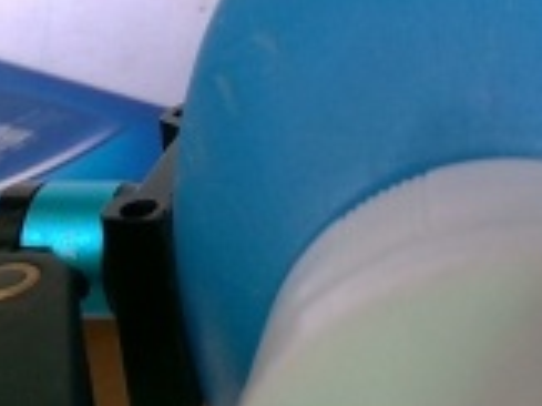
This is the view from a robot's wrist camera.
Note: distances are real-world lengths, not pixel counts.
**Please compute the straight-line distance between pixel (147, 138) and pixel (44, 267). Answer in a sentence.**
The real-world distance between pixel (147, 138) and pixel (44, 267) is approximately 0.252 m.

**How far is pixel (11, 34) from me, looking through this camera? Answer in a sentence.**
The estimated depth of pixel (11, 34) from the camera is 0.389 m.

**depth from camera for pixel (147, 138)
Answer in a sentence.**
Measured from the camera, pixel (147, 138) is 0.341 m away.

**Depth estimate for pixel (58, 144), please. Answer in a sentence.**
The camera depth at pixel (58, 144) is 0.306 m.

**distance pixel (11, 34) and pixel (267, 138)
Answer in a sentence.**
Going straight from pixel (11, 34) to pixel (267, 138) covers 0.339 m.

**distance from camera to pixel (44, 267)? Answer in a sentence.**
As far as I can tell, pixel (44, 267) is 0.094 m from the camera.

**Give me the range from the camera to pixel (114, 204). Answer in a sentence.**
In camera coordinates, pixel (114, 204) has a depth of 0.105 m.

